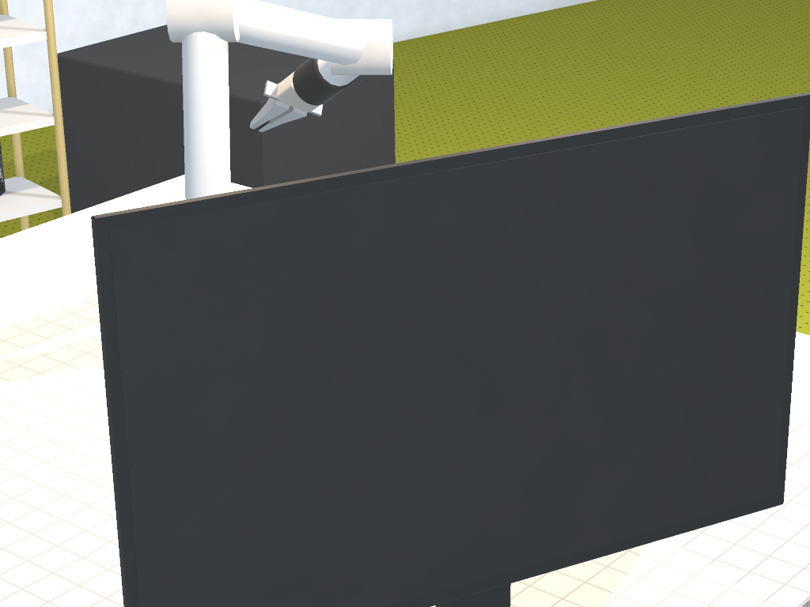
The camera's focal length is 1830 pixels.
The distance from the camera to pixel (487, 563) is 1.43 metres.
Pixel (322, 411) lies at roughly 1.31 metres from the camera.
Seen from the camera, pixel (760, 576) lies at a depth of 1.66 metres.
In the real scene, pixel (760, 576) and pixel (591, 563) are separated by 0.15 metres, point to point.
